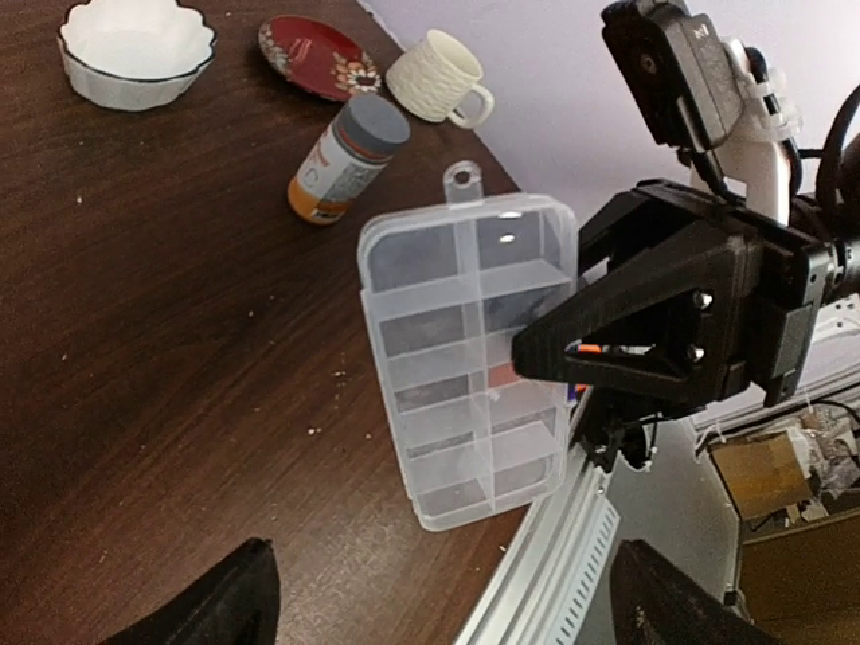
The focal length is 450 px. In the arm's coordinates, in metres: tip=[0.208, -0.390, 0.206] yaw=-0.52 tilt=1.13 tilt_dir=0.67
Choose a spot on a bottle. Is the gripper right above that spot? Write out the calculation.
Bottle: pixel (359, 141)
Going straight down, the gripper lands at: (238, 566)
Offset right in the image ~ -0.010 m (measured in the arm's xy plane; from this camera angle, the point appears right of the landing spot)
Offset up in the image ~ 0.257 m
Image right, in the arm's axes = (cos(yaw), sin(yaw)) = (cos(-0.52), sin(-0.52)) = (0.868, -0.497)
Image up, in the arm's axes = (-sin(yaw), cos(yaw)) = (0.497, 0.868)
Move = offset right * image right + offset up * image up = -0.010 * (0.868, -0.497) + 0.257 * (0.497, 0.868) = (0.119, 0.228) m
Goal = tip + move = (0.208, -0.390) + (0.119, 0.228) = (0.327, -0.162) m
Distance to move = sqrt(0.119**2 + 0.228**2) = 0.257 m
Lined up (within 0.02 m)? 0.257 >= 0.02, so no
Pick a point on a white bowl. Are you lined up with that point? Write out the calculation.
White bowl: pixel (132, 53)
Going straight down, the gripper lands at: (238, 566)
Offset right in the image ~ -0.221 m
Offset up in the image ~ 0.350 m
Image right, in the arm's axes = (cos(yaw), sin(yaw)) = (cos(-0.52), sin(-0.52)) = (0.868, -0.497)
Image up, in the arm's axes = (-sin(yaw), cos(yaw)) = (0.497, 0.868)
Move = offset right * image right + offset up * image up = -0.221 * (0.868, -0.497) + 0.350 * (0.497, 0.868) = (-0.018, 0.414) m
Goal = tip + move = (0.208, -0.390) + (-0.018, 0.414) = (0.190, 0.024) m
Distance to move = sqrt((-0.018)**2 + 0.414**2) = 0.414 m
Lined up (within 0.02 m)? 0.414 >= 0.02, so no
